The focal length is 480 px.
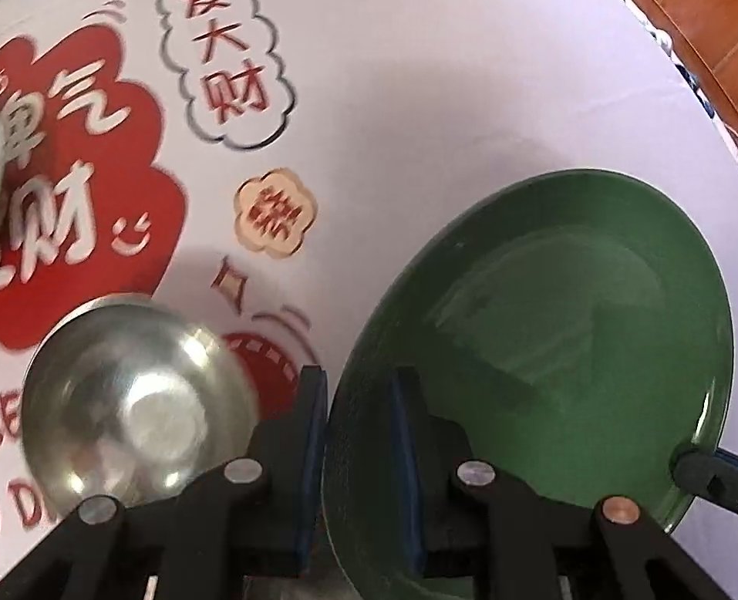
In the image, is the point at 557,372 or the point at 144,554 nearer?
the point at 144,554

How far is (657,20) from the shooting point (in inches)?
52.94

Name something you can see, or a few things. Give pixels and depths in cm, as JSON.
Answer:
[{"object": "steel bowls", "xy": [139, 405], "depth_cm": 21.3}]

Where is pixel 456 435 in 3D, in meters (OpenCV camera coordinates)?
(0.019, 0.030, 0.099)

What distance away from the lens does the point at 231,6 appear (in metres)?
0.323

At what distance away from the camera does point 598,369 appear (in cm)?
16.5

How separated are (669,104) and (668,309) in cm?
30.5

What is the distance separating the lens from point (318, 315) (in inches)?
10.80

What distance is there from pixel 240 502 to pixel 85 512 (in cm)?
2.9

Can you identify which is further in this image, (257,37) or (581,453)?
(257,37)

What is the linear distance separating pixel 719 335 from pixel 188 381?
9.35 inches

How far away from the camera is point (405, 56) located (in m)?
0.325

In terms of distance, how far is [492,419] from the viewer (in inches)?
6.11

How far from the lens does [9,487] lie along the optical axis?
0.737ft

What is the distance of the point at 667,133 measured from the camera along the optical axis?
34.0 cm

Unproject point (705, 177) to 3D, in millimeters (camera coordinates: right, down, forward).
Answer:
(302, -102, 334)

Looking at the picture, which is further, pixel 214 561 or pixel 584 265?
pixel 584 265

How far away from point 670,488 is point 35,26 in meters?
0.575
